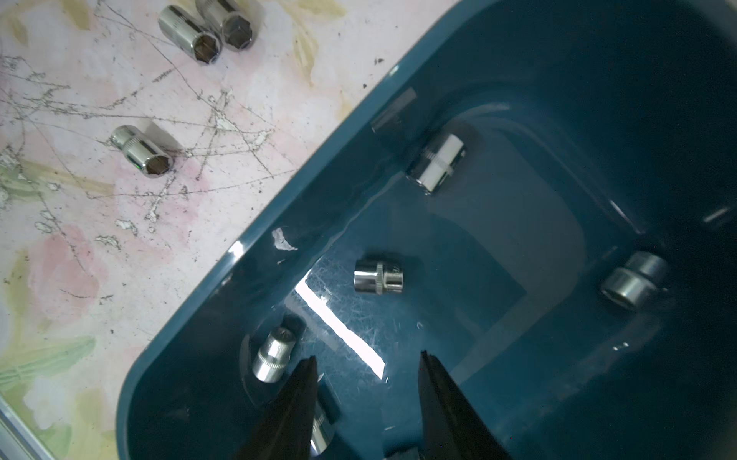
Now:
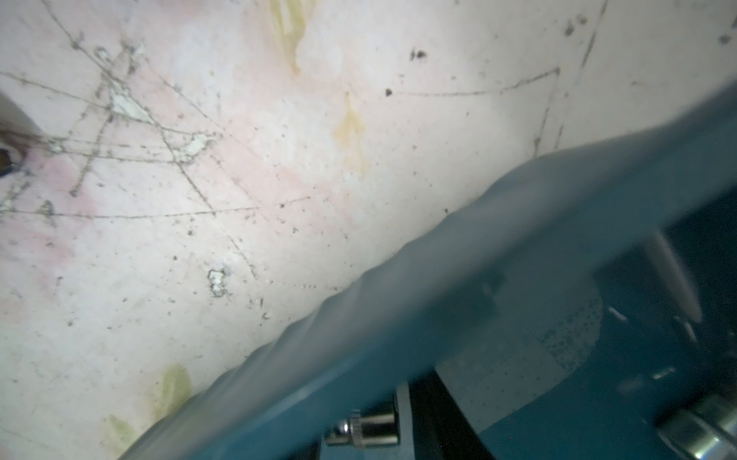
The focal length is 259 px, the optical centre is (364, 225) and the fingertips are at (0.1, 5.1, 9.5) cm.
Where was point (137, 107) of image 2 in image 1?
[229, 123]
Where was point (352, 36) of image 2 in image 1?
[340, 59]
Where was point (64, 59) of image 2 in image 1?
[193, 105]
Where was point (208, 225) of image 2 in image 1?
[269, 184]
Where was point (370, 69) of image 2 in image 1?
[353, 75]
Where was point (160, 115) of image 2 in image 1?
[241, 125]
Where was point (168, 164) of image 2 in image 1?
[246, 152]
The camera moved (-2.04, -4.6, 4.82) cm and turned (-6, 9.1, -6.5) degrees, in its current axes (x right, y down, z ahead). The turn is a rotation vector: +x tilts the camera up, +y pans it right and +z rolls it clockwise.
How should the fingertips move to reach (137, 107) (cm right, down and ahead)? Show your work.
In image 1: (229, 123)
Lens distortion: small, but non-square pixels can throw off triangulation
Estimated depth ≈ 8.7 cm
Right of the camera ≈ -7.6 cm
Down from the camera ≈ -3.7 cm
Offset = (right, down, depth) − fingertips = (-7.6, -3.7, 8.7) − (0.1, 5.1, 9.5) = (-7.7, -8.8, -0.8) cm
Would the fingertips close on that exact spot? no
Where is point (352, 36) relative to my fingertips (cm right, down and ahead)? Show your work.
In image 1: (340, 59)
Lens distortion: small
Without the rotation = (340, 59) rotated by (6, -9.1, 6.5) degrees = (317, 9)
Shift in x = 317 − 352 = -35 px
Pixels from centre = 317 − 364 = -47 px
Depth = (focal length × move right − pixels from centre × move ahead) ÷ shift = (259 × (-2.04) − (-47) × 4.82) ÷ (-35) = (-528.36 − (-226.54)) ÷ (-35) = -301.82 ÷ (-35) = 8.6 cm
Right of the camera ≈ -0.4 cm
Down from the camera ≈ -5.9 cm
Offset = (right, down, depth) − fingertips = (-0.4, -5.9, 8.6) − (0.1, 5.1, 9.5) = (-0.5, -11.0, -0.9) cm
Would the fingertips close on that exact spot? no
